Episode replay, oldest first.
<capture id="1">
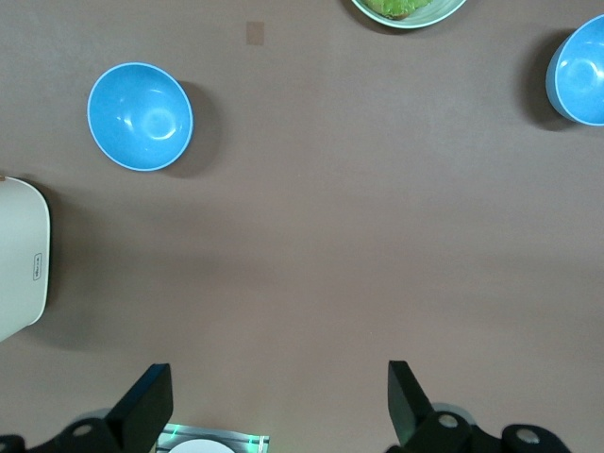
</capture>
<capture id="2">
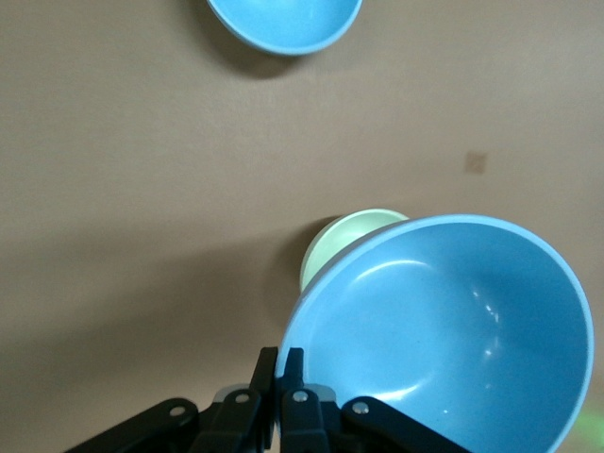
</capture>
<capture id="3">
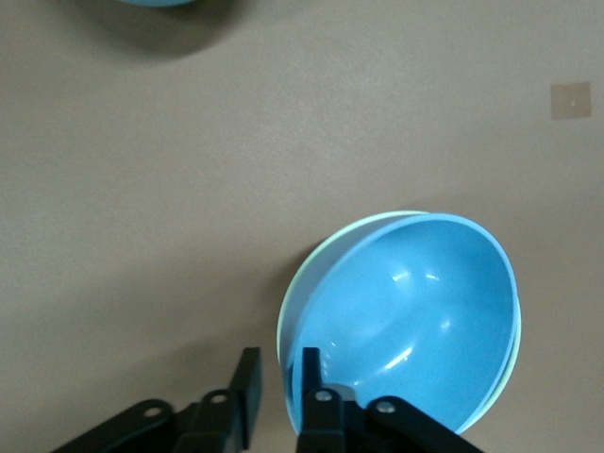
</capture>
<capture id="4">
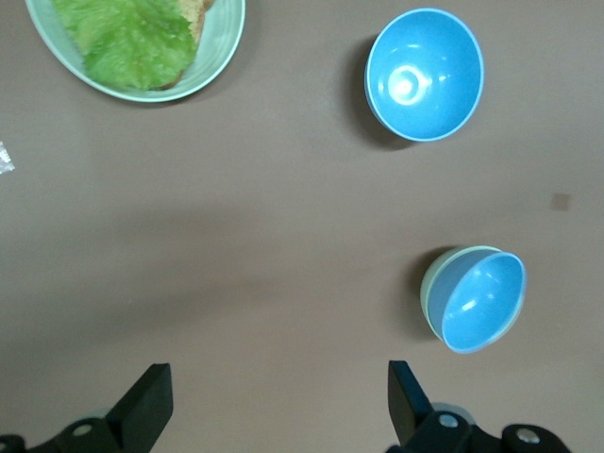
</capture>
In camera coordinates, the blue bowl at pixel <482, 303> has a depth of 481 millimetres.
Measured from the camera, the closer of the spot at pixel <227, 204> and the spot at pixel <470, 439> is the spot at pixel <470, 439>.
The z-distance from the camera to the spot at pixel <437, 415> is 107 millimetres.
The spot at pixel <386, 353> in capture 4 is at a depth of 508 millimetres.
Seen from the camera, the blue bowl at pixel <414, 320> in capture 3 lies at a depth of 227 millimetres.
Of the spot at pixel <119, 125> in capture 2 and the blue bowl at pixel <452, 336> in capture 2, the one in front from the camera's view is the blue bowl at pixel <452, 336> in capture 2.
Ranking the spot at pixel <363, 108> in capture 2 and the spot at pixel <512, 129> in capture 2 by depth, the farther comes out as the spot at pixel <512, 129> in capture 2.
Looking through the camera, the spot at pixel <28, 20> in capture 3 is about 213 millimetres away.
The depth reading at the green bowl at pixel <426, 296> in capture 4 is 448 millimetres.
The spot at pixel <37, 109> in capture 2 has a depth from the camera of 278 millimetres.
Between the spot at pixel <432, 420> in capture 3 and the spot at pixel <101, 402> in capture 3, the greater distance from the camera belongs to the spot at pixel <101, 402> in capture 3.
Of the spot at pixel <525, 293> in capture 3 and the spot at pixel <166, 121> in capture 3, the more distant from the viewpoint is the spot at pixel <525, 293> in capture 3.
